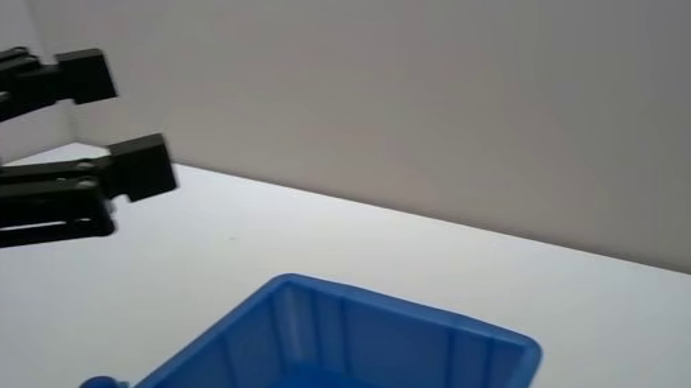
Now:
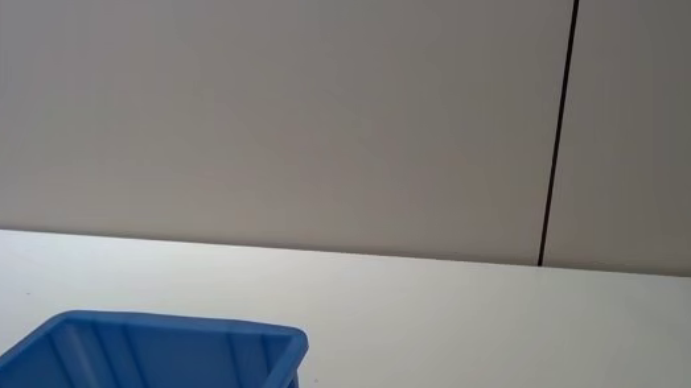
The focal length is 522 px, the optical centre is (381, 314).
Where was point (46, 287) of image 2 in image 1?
[248, 235]
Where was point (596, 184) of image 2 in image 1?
out of view
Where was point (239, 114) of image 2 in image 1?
[464, 79]
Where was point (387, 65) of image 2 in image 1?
[655, 36]
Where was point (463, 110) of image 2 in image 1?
out of view
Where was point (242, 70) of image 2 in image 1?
[478, 31]
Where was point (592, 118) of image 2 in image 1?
out of view
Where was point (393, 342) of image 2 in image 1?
[607, 360]
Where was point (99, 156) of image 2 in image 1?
[311, 110]
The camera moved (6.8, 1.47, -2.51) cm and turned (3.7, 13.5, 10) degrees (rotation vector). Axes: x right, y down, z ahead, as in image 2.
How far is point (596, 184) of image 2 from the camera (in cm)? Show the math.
Same point in image 1: out of view, so can't triangulate
Depth ≈ 48.5 cm
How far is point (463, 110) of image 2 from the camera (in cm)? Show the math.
Same point in image 1: out of view, so can't triangulate
Depth ≈ 47.5 cm
